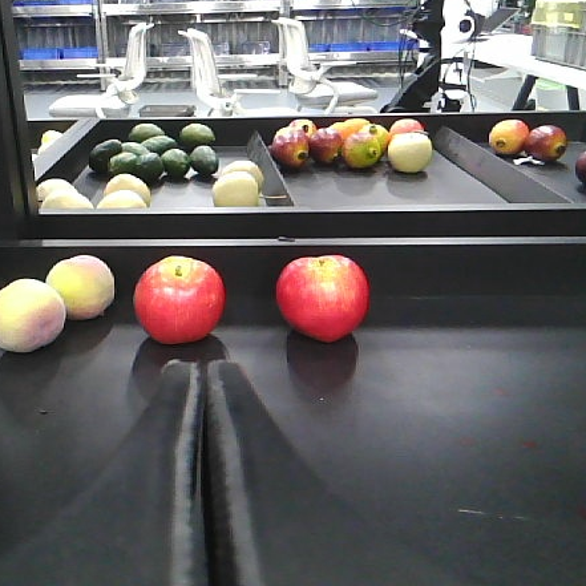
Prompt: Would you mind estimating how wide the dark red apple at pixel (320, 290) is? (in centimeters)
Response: Approx. 9.6 centimeters

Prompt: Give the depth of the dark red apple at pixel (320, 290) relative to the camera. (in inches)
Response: Approx. 26.6 inches

